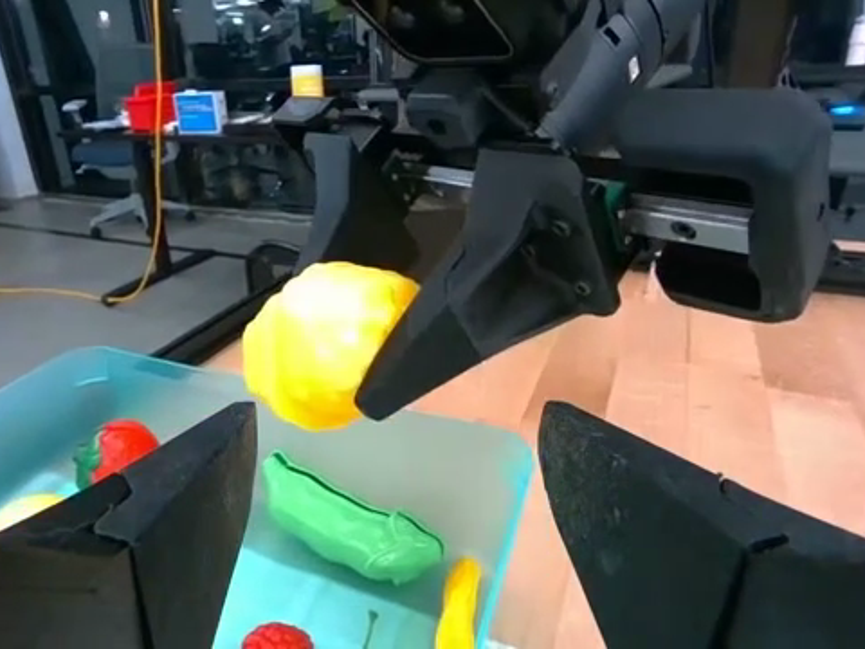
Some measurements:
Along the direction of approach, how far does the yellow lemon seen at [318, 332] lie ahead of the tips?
55 millimetres.

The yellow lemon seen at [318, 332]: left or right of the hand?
Left.

